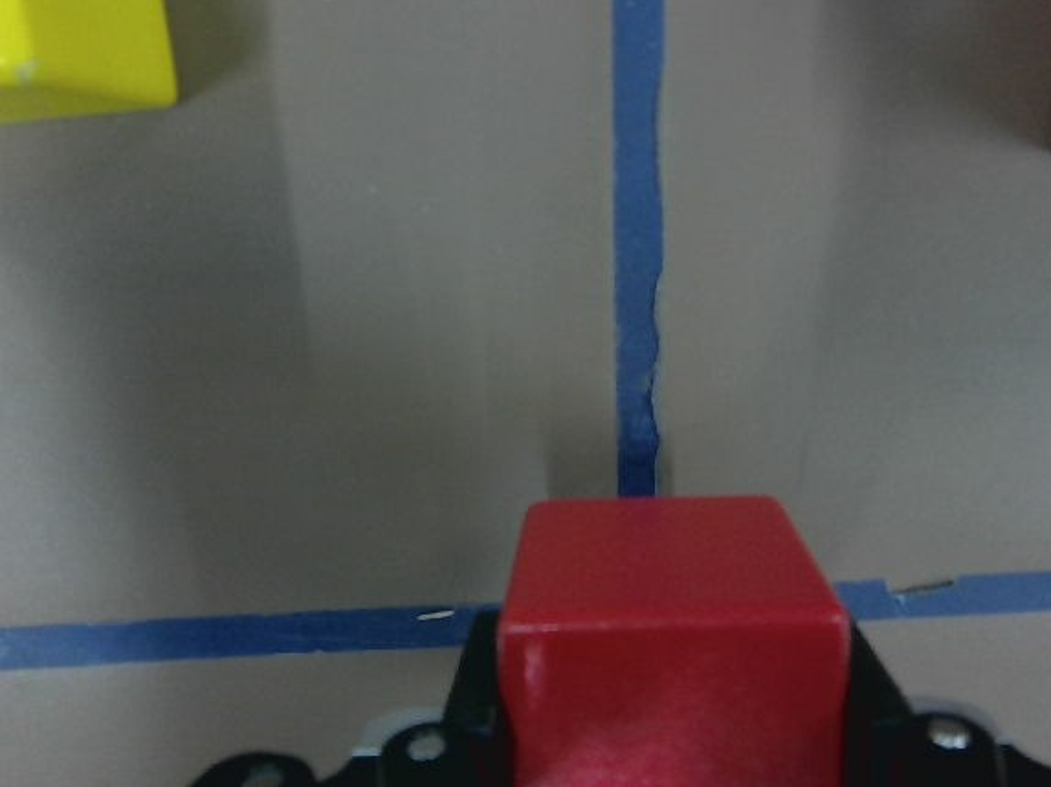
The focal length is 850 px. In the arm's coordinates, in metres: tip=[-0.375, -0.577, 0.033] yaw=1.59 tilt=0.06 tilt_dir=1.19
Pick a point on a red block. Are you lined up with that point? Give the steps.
Red block: pixel (674, 635)
Spot straight below the gripper: (657, 655)
Offset right in the picture: about -0.003 m
Offset up in the picture: about 0.024 m
Picture right, in the arm's axes = (cos(yaw), sin(yaw)) = (cos(1.59), sin(1.59)) = (-0.019, 1.000)
Picture up, in the arm's axes = (-sin(yaw), cos(yaw)) = (-1.000, -0.019)
Move = offset right * picture right + offset up * picture up = -0.003 * (-0.019, 1.000) + 0.024 * (-1.000, -0.019) = (-0.024, -0.003) m
Goal = tip + move = (-0.375, -0.577) + (-0.024, -0.003) = (-0.399, -0.580) m
Distance to move = sqrt((-0.024)^2 + (-0.003)^2) = 0.024 m
Lined up (within 0.02 m)? 0.024 >= 0.02, so no
